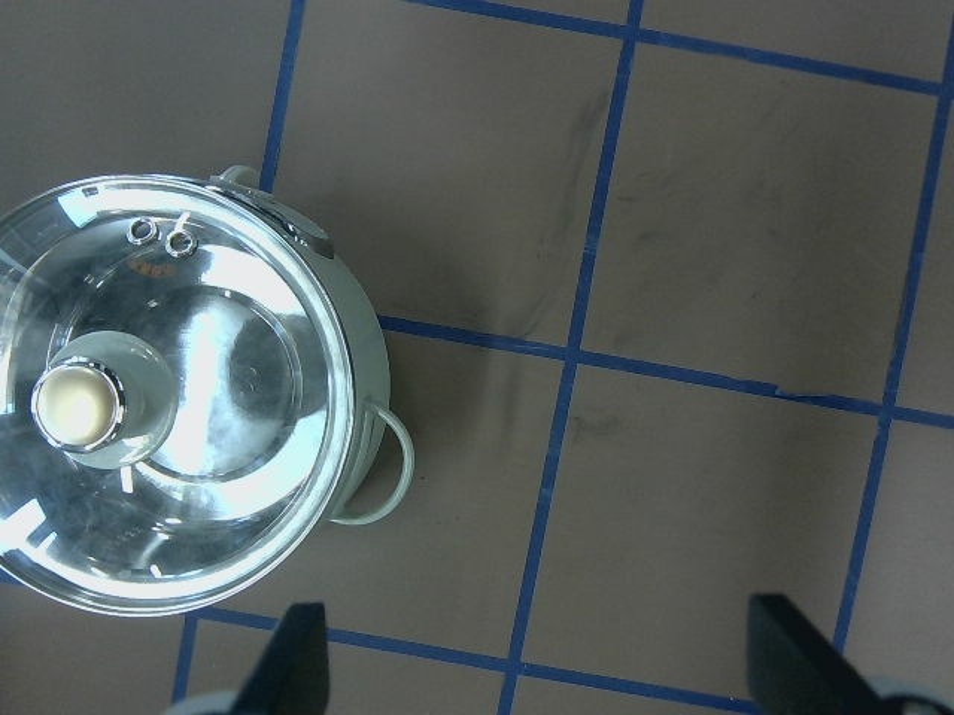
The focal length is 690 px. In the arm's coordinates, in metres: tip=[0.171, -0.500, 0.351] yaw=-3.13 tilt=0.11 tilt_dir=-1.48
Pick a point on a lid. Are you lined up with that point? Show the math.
Lid: pixel (176, 391)
Spot straight below the gripper: (503, 443)
Offset right in the image ≈ -0.169 m
Offset up in the image ≈ 0.046 m
Image right, in the arm's axes = (cos(yaw), sin(yaw)) = (cos(-3.13), sin(-3.13)) = (-1.000, -0.012)
Image up, in the arm's axes = (-sin(yaw), cos(yaw)) = (0.012, -1.000)
Move = offset right * image right + offset up * image up = -0.169 * (-1.000, -0.012) + 0.046 * (0.012, -1.000) = (0.170, -0.044) m
Target = tip + move = (0.171, -0.500) + (0.170, -0.044) = (0.341, -0.544) m
Length of the move = sqrt(0.170^2 + (-0.044)^2) = 0.176 m
Lined up (within 0.02 m)? 0.176 >= 0.02, so no
